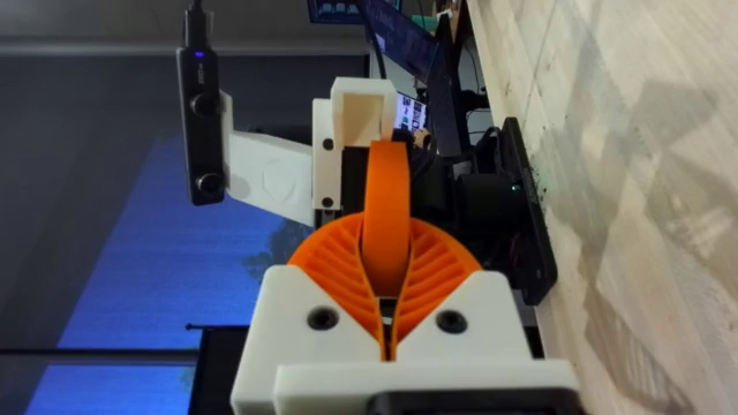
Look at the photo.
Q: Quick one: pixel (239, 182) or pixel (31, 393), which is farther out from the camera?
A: Pixel (31, 393).
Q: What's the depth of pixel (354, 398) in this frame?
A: About 0.09m.
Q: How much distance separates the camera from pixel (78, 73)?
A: About 1.86m.
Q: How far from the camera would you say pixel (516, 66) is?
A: About 0.44m.
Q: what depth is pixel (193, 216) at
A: About 1.66m.
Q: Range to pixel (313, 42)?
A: About 1.84m.
